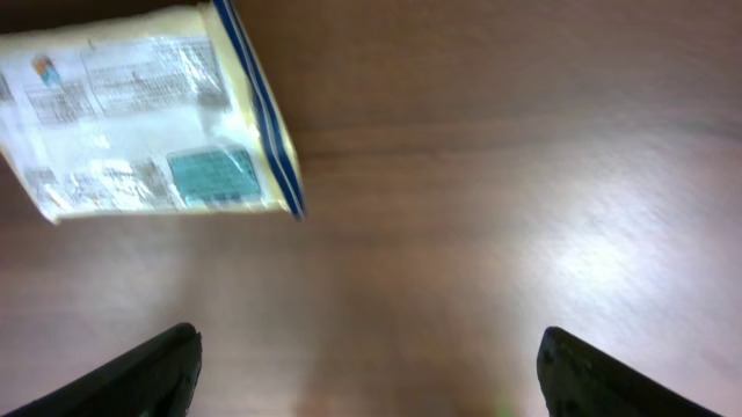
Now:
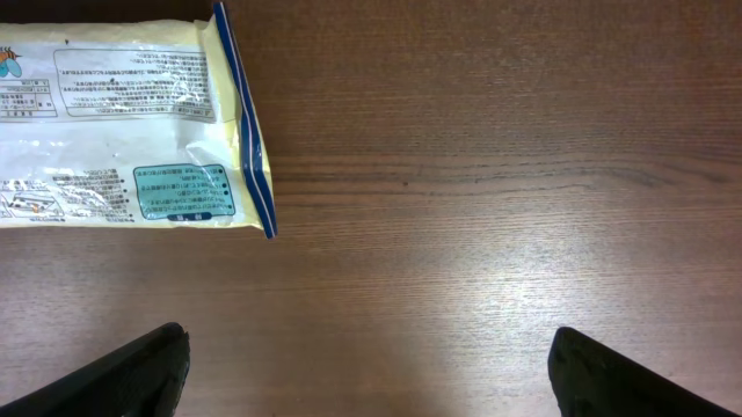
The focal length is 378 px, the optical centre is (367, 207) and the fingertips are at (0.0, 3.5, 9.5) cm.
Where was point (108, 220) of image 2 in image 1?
[153, 205]
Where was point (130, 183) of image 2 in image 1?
[166, 170]
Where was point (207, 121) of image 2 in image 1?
[224, 107]
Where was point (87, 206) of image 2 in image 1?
[134, 193]
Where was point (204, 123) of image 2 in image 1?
[222, 109]
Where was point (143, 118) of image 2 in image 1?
[168, 110]
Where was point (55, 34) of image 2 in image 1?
[78, 35]
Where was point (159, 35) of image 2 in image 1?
[167, 24]
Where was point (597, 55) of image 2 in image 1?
out of view
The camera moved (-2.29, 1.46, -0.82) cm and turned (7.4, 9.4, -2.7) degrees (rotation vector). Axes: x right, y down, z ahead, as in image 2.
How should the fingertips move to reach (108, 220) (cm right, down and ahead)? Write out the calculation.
Match in image 1: (153, 205)
Lens distortion: small
Without the rotation = (153, 205) rotated by (-7.4, -9.4, 2.7) degrees = (59, 244)
Disparity in x = 59 - 108 = -49 px
Pixels from centre = 59 - 367 = -308 px
Depth = (focal length * move right - pixels from centre * move ahead) / disparity = (378 * (-2.29) - (-308) * (-0.82)) / (-49) = (-865.62 - 252.56) / (-49) = -1118.18 / (-49) = 22.8 cm
Right of the camera ~ -15.8 cm
Down from the camera ~ 0.8 cm
From the fingertips = (right, down, depth) - fingertips = (-15.8, 0.8, 22.8) - (0.0, 3.5, 9.5) = (-15.8, -2.7, 13.3) cm
Would closing now pinch that exact spot? no
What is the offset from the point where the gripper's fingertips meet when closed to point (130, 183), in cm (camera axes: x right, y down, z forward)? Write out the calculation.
Match in image 1: (166, 170)
Lens distortion: small
Without the rotation = (166, 170) rotated by (-7.4, -9.4, 2.7) degrees = (81, 206)
Disparity in x = 81 - 130 = -49 px
Pixels from centre = 81 - 367 = -286 px
Depth = (focal length * move right - pixels from centre * move ahead) / disparity = (378 * (-2.29) - (-286) * (-0.82)) / (-49) = (-865.62 - 234.52) / (-49) = -1100.14 / (-49) = 22.5 cm
Right of the camera ~ -14.3 cm
Down from the camera ~ -1.4 cm
From the fingertips = (right, down, depth) - fingertips = (-14.3, -1.4, 22.5) - (0.0, 3.5, 9.5) = (-14.3, -4.9, 13.0) cm
Would closing now pinch that exact spot? no
